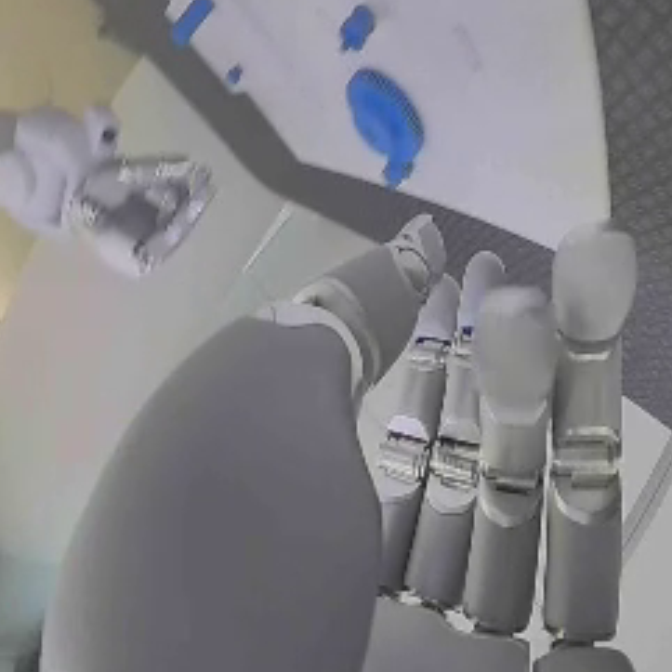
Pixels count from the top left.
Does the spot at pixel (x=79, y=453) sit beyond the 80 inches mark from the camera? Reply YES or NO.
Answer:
NO.
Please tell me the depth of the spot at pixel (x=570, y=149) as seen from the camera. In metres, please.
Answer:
It's roughly 0.159 metres from the lens.
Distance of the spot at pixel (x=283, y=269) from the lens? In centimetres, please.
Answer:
Around 163.1 centimetres.
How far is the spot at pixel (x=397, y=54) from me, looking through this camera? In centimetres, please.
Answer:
Roughly 19.7 centimetres.
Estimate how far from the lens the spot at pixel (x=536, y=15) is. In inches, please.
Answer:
I'd say 4.6 inches.
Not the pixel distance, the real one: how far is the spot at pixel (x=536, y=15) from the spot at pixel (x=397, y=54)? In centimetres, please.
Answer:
Estimated: 9.4 centimetres.
